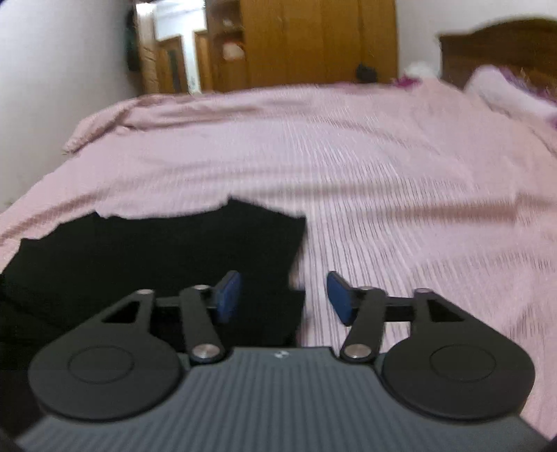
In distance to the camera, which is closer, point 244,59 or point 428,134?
point 428,134

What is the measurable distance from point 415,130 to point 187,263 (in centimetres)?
66.3

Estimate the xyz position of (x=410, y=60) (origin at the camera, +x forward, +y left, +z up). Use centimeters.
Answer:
(212.4, -134.1, 163.3)

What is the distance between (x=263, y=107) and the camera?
895mm

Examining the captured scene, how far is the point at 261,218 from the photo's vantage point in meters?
0.335

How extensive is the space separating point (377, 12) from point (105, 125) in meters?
2.820

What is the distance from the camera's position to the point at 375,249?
0.902ft

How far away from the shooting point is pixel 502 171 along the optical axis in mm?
405

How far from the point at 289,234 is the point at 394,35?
302.0cm

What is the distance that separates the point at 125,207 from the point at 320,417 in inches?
18.29

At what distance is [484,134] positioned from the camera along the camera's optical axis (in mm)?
593

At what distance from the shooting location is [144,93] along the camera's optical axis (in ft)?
9.099

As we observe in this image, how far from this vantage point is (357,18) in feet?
6.904

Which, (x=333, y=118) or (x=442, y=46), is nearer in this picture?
(x=333, y=118)

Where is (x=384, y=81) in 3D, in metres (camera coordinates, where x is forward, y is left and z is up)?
(2.449, -1.128, 1.492)

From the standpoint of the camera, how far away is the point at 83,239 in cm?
32.6

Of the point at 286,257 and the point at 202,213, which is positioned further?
the point at 202,213

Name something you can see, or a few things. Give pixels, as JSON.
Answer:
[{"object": "dark headboard", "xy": [498, 52]}]
